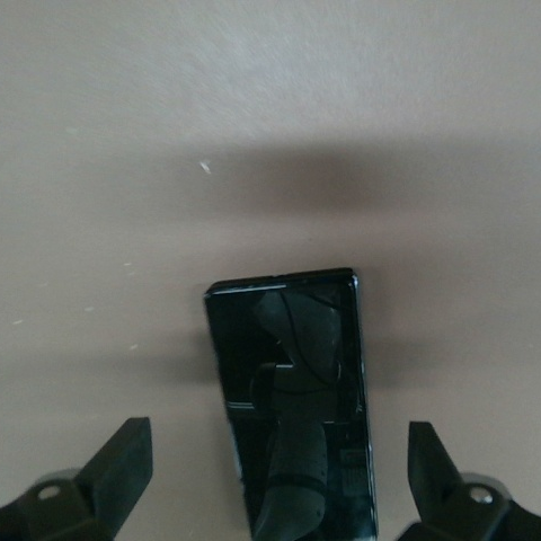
[INFO] the slim black phone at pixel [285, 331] fingertip range: 5.2 centimetres
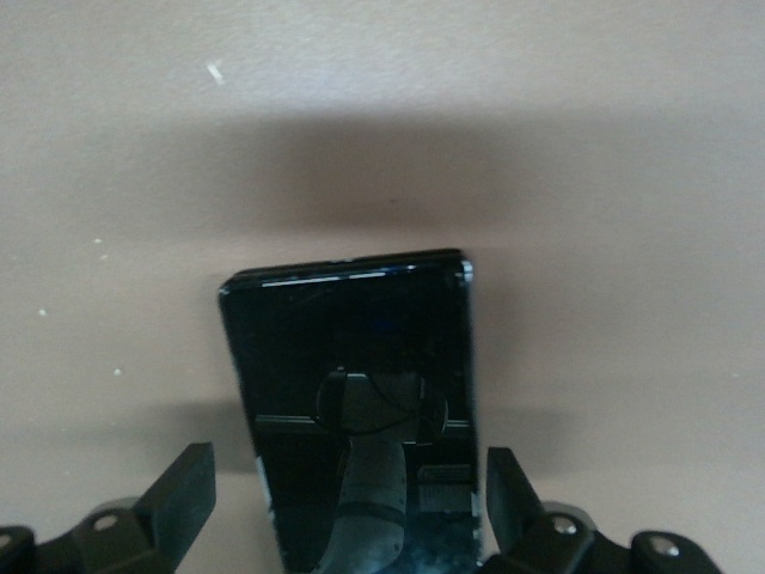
[INFO] the phone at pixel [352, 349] fingertip range: 5.3 centimetres
